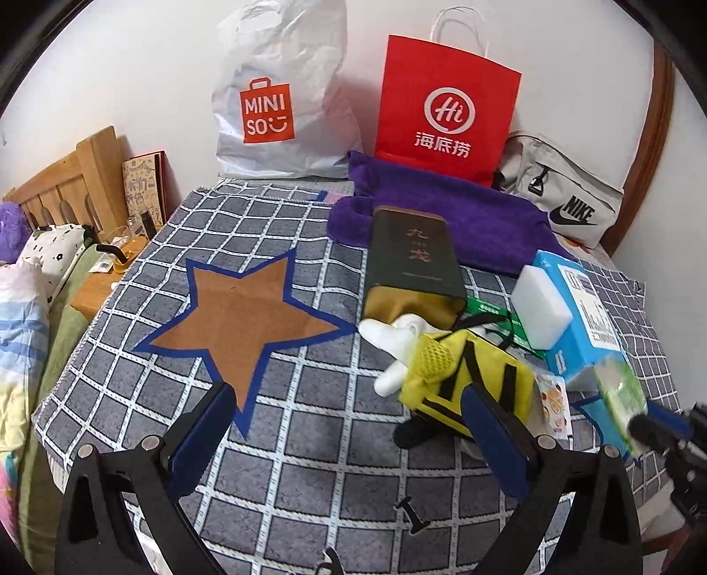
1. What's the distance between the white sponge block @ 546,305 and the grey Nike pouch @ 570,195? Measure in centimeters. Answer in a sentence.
The real-world distance between the white sponge block @ 546,305 and the grey Nike pouch @ 570,195 is approximately 36 cm.
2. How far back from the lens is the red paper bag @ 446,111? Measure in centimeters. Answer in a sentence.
The distance between the lens and the red paper bag @ 446,111 is 33 cm.
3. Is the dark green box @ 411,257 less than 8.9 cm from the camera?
No
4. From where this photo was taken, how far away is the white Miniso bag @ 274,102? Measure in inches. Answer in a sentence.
The distance between the lens and the white Miniso bag @ 274,102 is 11 in.
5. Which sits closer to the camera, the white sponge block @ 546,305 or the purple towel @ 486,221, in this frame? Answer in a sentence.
Between the white sponge block @ 546,305 and the purple towel @ 486,221, the one more in the foreground is the white sponge block.
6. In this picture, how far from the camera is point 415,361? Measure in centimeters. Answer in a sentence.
Relative to the camera, point 415,361 sits at a depth of 17 cm.
